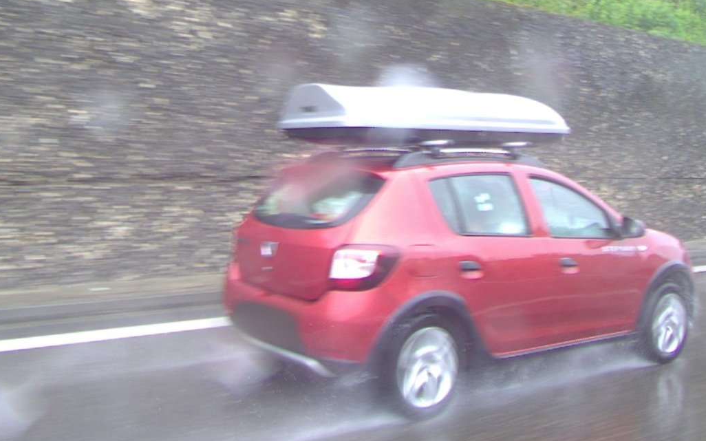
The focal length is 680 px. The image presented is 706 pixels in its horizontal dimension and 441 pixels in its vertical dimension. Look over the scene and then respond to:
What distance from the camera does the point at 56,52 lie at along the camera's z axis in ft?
22.5

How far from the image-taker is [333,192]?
4044 millimetres

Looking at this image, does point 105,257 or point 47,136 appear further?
point 47,136

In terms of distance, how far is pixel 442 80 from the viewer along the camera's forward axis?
10783mm

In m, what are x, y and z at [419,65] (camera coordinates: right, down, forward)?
(0.99, -2.27, 10.43)

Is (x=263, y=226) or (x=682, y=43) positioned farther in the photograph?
(x=682, y=43)

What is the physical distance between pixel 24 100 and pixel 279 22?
360cm

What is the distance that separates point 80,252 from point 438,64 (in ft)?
28.3

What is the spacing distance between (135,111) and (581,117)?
36.1 ft

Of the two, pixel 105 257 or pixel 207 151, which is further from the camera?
pixel 207 151

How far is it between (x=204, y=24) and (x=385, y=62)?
2939 mm

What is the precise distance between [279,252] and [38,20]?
504cm

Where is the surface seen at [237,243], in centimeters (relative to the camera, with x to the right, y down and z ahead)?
(-57, 11, 331)

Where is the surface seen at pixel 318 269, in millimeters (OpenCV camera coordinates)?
(-192, 243, 3606)

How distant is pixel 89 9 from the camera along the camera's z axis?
7201 millimetres

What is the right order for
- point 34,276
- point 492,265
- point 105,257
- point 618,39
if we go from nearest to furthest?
point 105,257 → point 492,265 → point 34,276 → point 618,39

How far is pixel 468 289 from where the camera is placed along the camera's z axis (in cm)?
421

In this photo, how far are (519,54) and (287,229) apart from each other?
9.40 m

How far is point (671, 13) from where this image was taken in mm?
19038

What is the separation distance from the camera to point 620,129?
13.5m

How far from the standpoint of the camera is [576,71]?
13093mm

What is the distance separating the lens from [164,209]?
317cm

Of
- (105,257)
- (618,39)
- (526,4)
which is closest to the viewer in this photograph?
(105,257)
